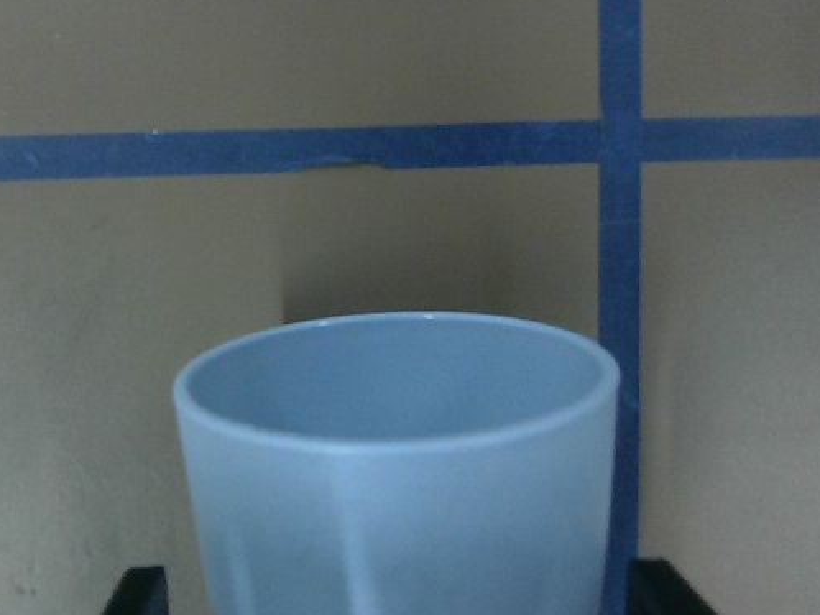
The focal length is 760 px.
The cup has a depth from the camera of 11.1 cm.
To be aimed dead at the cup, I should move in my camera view up.
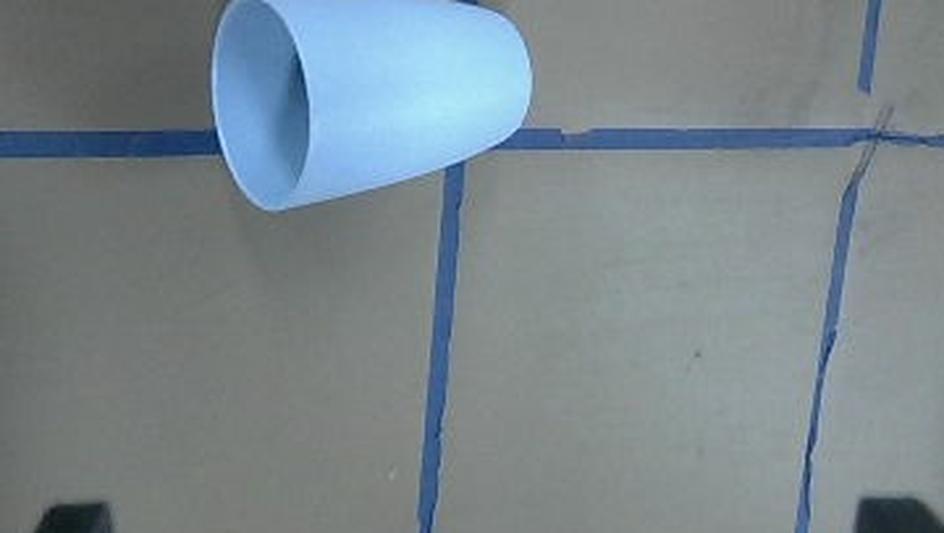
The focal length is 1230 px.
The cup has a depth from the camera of 41.7 cm.
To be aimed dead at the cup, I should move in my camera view up.
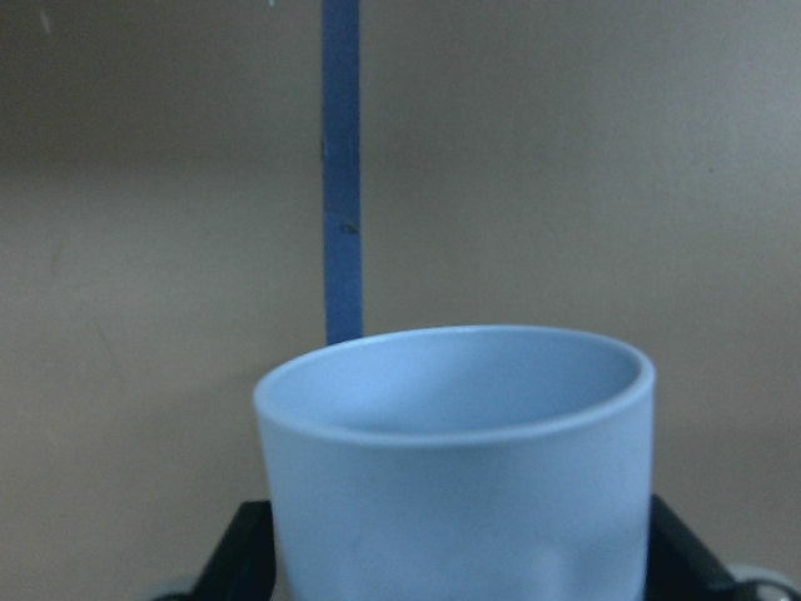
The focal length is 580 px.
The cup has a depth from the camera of 12.0 cm.
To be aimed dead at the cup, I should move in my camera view up.
